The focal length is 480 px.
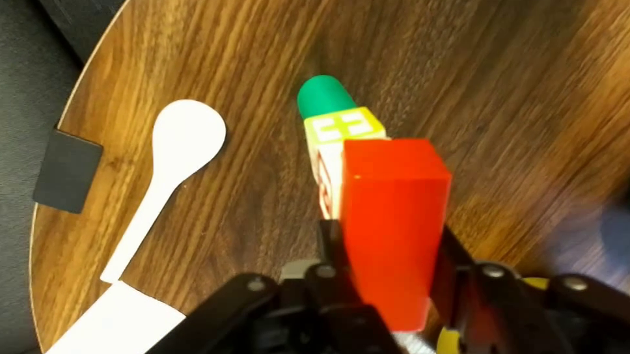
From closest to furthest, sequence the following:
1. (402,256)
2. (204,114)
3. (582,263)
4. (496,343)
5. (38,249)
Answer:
1. (496,343)
2. (402,256)
3. (204,114)
4. (38,249)
5. (582,263)

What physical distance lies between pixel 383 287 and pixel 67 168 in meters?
0.204

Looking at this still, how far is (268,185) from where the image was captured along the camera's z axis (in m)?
0.300

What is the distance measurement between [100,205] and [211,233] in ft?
0.232

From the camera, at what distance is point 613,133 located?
0.332 meters

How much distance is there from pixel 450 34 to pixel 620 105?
135mm

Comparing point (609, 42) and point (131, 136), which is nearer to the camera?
point (131, 136)

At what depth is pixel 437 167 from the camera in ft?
0.478

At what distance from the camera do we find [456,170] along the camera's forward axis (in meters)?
0.323

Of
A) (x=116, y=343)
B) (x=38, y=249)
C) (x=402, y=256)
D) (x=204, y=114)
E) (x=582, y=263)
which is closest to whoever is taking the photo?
(x=402, y=256)

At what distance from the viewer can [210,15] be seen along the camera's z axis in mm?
245

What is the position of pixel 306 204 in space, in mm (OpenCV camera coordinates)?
(-6, 18, 313)

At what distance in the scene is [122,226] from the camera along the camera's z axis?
0.969 feet

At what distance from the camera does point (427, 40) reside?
0.274 metres

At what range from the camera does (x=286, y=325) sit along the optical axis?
116mm

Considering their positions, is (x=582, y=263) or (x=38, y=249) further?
(x=582, y=263)

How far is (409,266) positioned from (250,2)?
0.535 feet

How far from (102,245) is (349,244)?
213mm

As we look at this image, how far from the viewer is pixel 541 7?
27.8 centimetres

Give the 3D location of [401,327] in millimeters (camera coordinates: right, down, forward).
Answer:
(29, 51, 159)

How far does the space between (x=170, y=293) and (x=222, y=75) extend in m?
0.161

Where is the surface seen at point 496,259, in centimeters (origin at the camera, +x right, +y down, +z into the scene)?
(13.9, 6.4, 37.2)

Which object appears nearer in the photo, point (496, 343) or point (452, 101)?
point (496, 343)
